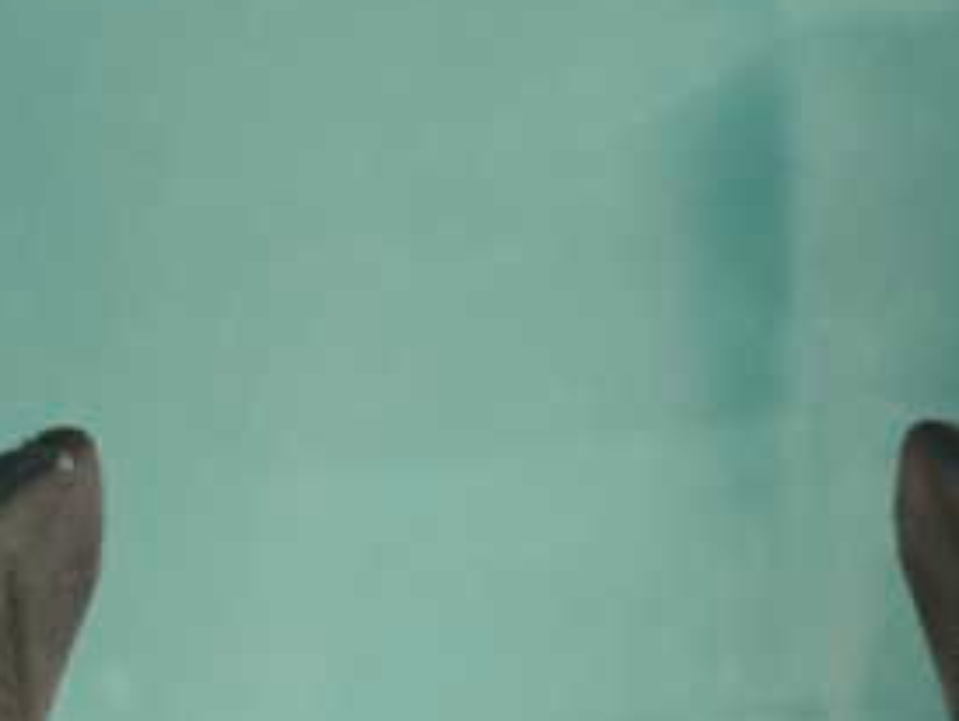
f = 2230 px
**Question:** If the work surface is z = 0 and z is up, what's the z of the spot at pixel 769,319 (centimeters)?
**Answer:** Approx. 0.0cm.

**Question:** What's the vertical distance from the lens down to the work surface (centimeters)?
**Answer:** Approx. 37.2cm.

